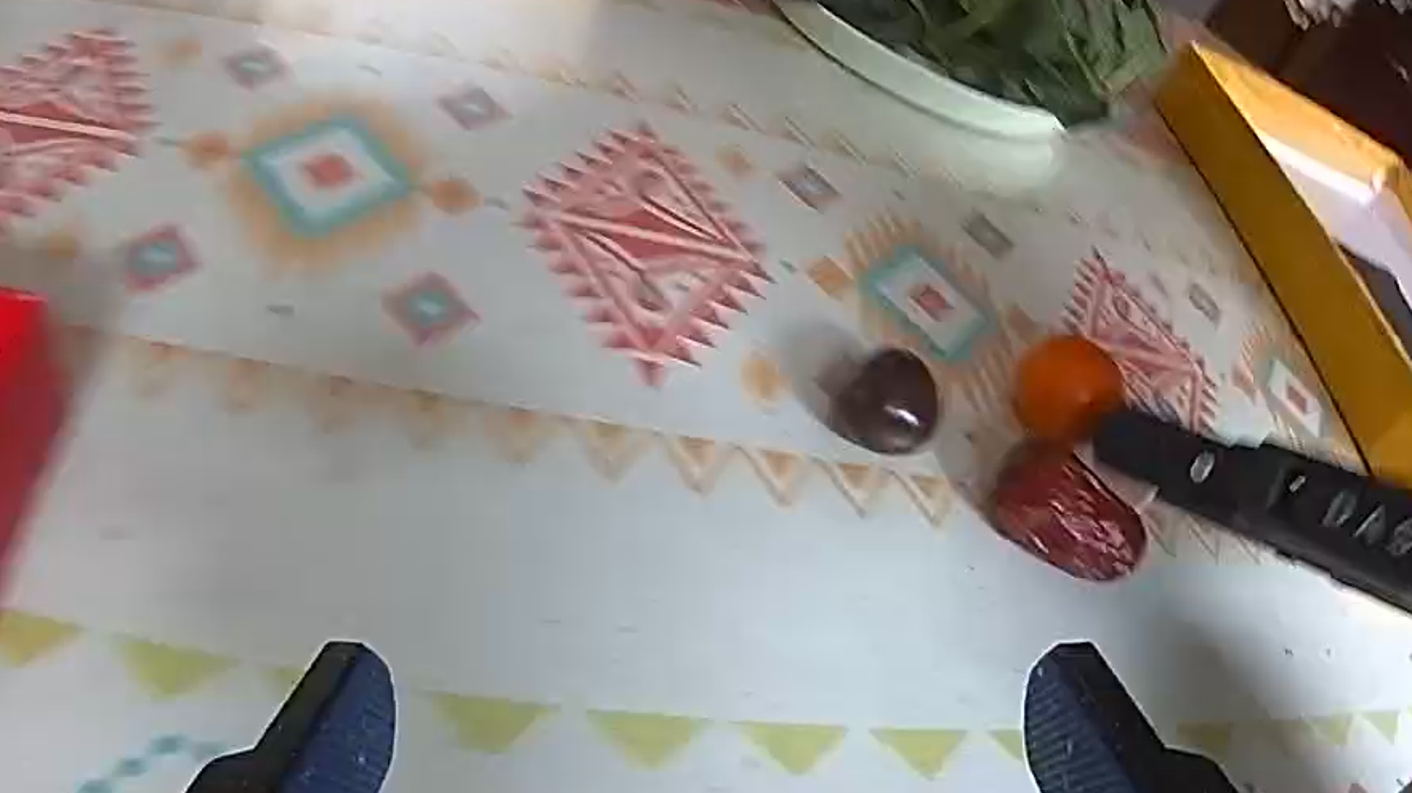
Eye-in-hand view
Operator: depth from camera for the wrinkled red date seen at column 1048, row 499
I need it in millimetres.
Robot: About 240 millimetres.
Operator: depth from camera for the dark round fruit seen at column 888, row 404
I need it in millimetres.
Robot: About 239 millimetres.
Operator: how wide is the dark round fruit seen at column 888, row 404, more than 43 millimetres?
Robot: No.
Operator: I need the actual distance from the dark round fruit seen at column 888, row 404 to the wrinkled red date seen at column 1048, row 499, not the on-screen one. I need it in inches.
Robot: About 1.9 inches.
